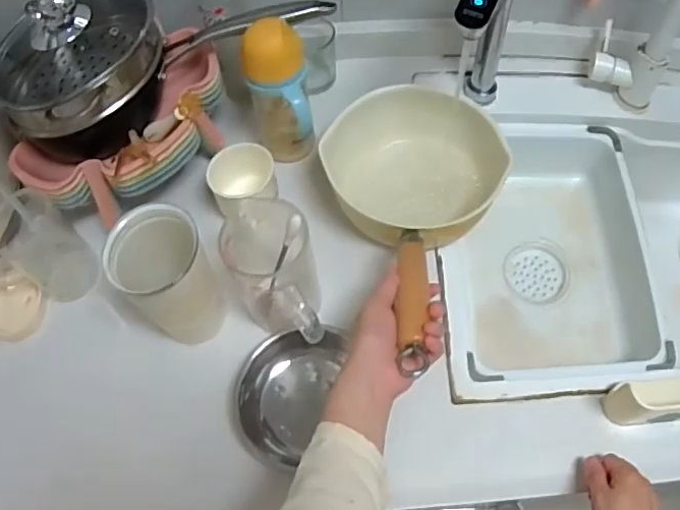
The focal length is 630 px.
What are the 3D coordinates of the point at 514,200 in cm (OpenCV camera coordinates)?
(23.3, -7.9, 83.1)

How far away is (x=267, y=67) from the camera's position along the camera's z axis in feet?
1.968

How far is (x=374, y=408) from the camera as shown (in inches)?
18.66

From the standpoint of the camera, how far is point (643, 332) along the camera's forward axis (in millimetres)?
728

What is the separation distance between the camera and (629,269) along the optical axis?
77.3 centimetres

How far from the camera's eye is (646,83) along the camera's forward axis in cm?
73.1

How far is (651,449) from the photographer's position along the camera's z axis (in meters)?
0.559

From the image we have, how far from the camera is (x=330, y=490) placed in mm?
417

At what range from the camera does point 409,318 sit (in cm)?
52.3

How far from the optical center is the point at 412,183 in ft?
2.339

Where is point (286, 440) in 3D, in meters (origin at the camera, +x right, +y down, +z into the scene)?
(-0.053, 0.178, 0.586)
